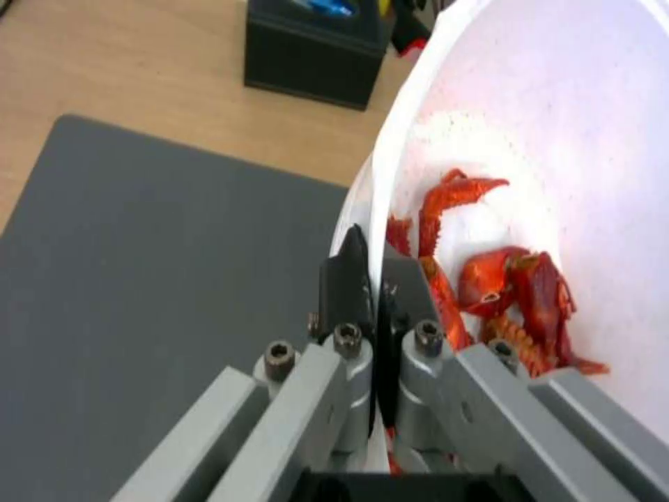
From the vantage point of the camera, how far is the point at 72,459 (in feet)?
1.014

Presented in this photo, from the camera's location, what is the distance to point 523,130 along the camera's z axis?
21.9 cm

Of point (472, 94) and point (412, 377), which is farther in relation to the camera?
point (472, 94)

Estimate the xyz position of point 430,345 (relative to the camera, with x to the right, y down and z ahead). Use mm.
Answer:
(27, 19, 93)

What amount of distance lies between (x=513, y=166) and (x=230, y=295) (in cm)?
31.2

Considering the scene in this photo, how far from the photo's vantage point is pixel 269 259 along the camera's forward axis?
435mm

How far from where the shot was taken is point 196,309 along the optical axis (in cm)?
38.7

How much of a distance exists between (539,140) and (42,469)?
1.484 feet

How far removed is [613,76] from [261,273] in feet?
1.162

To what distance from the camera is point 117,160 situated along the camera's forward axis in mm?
426

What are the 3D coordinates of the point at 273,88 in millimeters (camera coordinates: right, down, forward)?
(-95, -198, 538)

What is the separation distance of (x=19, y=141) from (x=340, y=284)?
488mm

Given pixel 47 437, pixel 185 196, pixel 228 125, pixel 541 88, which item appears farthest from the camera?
pixel 228 125

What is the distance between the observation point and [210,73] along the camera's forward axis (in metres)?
0.523

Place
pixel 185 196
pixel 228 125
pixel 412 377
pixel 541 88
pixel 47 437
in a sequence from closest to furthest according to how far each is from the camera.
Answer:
pixel 412 377
pixel 541 88
pixel 47 437
pixel 185 196
pixel 228 125

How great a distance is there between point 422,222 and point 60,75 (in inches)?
20.17

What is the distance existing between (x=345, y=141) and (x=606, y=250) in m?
0.384

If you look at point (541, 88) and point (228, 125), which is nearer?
point (541, 88)

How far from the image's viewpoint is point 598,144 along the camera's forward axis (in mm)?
208

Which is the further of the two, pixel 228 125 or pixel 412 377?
pixel 228 125

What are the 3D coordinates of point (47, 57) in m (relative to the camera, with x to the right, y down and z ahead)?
(-0.387, -0.200, 0.453)

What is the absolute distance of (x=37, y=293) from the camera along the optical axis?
1.145ft

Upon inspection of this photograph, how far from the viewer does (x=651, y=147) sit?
0.191 m
